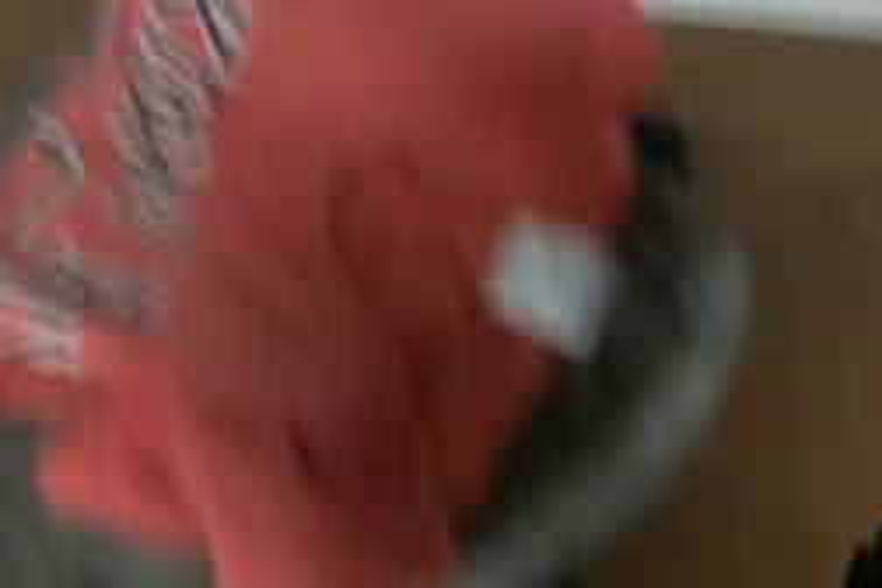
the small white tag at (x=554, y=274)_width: 0.041 m.
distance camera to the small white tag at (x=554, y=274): 0.366 m.
